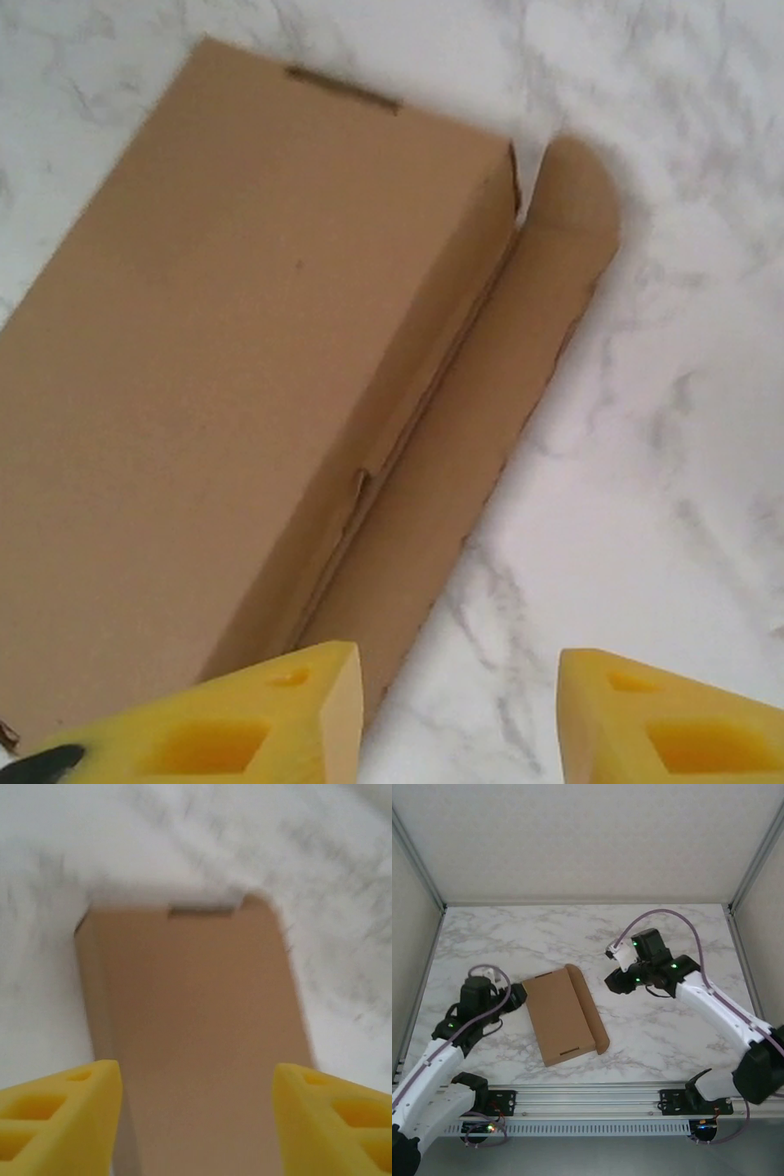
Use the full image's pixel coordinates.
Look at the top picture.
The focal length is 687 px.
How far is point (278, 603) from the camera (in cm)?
25.7
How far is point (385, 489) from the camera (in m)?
0.287
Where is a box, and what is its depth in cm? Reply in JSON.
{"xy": [196, 374], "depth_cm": 25.7}
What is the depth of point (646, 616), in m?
0.262
